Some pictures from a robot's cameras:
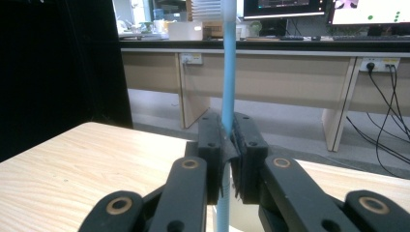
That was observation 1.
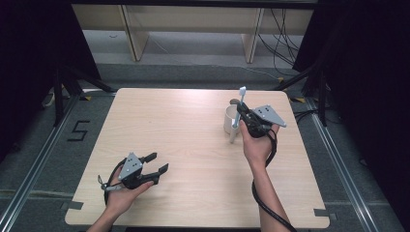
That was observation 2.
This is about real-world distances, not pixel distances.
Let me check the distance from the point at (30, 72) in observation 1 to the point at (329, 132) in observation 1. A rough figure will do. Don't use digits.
Six feet.
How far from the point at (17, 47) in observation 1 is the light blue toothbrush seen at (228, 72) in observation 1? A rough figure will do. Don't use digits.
Five feet.
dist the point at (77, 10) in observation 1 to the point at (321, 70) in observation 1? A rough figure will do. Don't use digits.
Five feet.
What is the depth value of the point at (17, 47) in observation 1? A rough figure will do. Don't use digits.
Three feet.
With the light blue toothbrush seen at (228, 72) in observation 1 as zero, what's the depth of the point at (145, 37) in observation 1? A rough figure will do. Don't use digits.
Five feet.
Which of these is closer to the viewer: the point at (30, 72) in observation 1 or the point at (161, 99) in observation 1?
The point at (30, 72) in observation 1.
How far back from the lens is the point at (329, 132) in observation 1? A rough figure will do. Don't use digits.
Five feet.
